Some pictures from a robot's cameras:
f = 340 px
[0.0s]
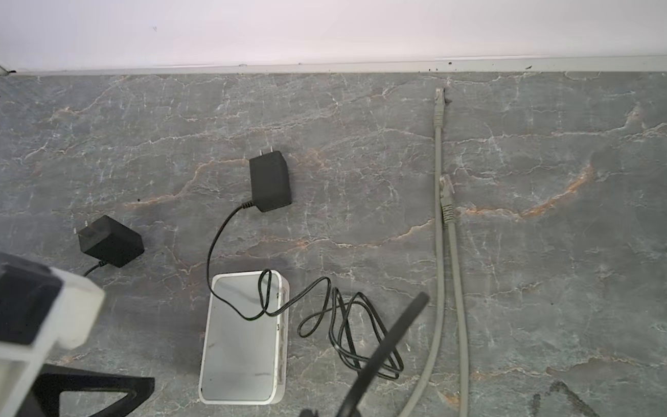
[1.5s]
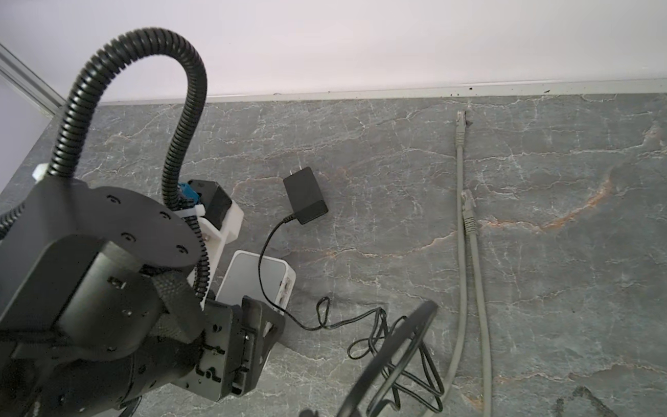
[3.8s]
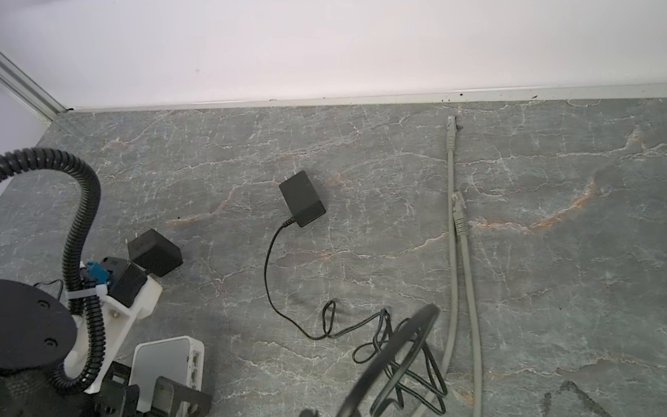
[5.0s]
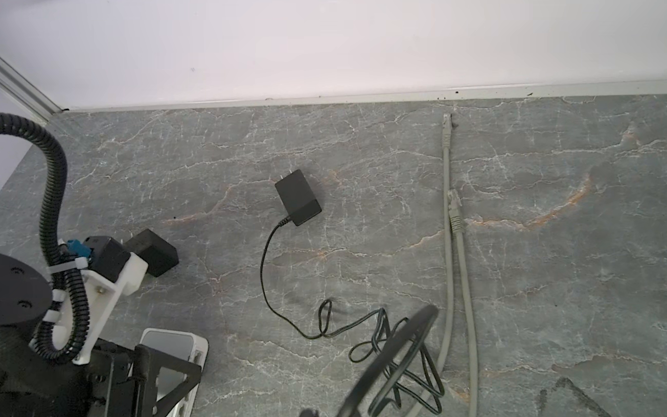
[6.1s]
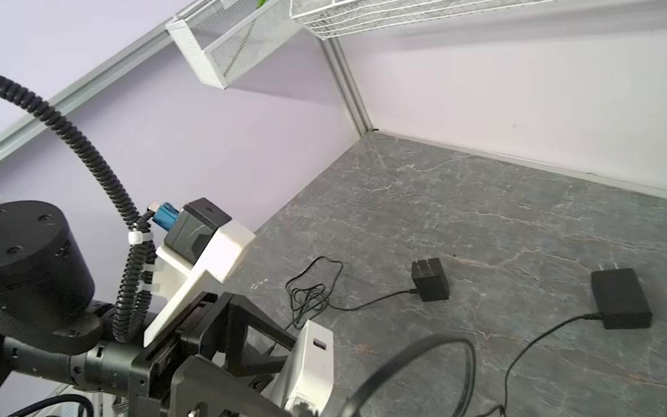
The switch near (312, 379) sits 20.7 centimeters from the camera.
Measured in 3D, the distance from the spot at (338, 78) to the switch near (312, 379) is 73.0 centimeters.
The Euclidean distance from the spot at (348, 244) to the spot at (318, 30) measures 31.9 centimeters.
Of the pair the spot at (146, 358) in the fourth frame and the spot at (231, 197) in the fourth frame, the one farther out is the spot at (231, 197) in the fourth frame.
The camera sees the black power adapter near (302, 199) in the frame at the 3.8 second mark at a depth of 38.3 centimeters.
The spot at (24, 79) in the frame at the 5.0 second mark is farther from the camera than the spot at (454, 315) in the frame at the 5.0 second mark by 36.1 centimeters.
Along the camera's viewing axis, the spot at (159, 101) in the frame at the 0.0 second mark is 47.7 centimeters out.
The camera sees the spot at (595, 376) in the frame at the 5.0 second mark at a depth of 25.5 centimeters.
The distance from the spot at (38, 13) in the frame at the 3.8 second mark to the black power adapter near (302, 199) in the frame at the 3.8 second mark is 51.2 centimeters.
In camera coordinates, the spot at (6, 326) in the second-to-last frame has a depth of 16.3 centimeters.
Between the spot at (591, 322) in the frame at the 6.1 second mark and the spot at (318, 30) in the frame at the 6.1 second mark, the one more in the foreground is the spot at (591, 322) in the frame at the 6.1 second mark.
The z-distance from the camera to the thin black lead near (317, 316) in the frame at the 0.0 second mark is 30.4 centimeters.
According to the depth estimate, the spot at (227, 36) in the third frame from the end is 47.8 centimeters from the camera.
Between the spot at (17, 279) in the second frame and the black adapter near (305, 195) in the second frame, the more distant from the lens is the black adapter near (305, 195) in the second frame.
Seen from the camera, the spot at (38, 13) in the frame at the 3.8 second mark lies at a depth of 53.0 centimeters.
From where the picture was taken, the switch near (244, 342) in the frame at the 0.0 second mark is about 28.5 centimeters away.
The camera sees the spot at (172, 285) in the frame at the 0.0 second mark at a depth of 35.1 centimeters.
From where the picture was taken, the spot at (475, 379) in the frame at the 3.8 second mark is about 27.3 centimeters away.
